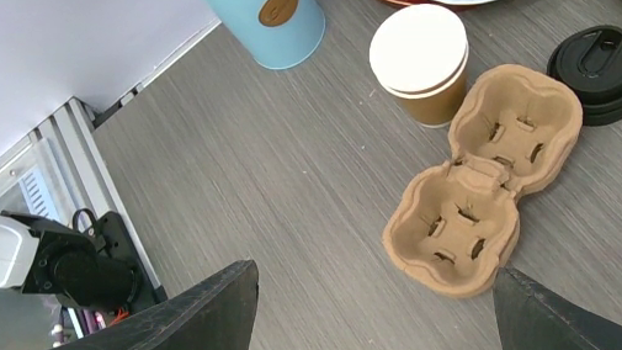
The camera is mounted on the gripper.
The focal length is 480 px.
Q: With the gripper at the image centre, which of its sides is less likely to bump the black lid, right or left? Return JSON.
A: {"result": "left"}
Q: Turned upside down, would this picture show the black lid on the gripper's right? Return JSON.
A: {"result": "no"}
